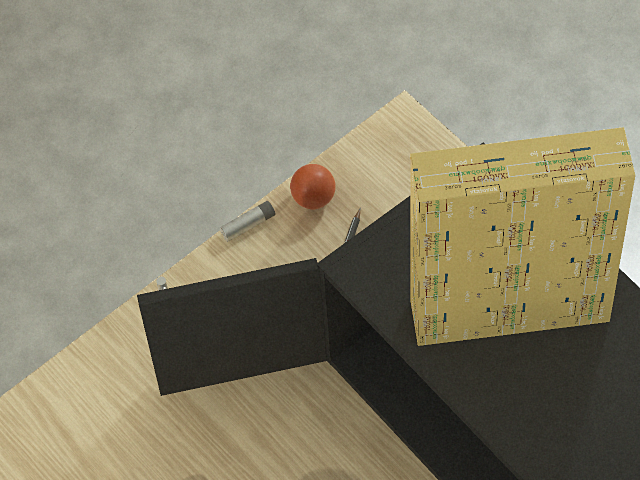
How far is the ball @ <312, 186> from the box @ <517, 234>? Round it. 54 centimetres
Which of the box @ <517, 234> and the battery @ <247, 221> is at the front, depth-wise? the box
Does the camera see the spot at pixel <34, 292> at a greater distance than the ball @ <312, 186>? yes
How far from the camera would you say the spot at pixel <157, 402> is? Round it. 242 centimetres
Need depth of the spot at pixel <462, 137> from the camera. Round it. 335 centimetres
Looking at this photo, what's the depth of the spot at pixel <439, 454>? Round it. 235 centimetres
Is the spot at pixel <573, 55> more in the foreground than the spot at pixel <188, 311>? no
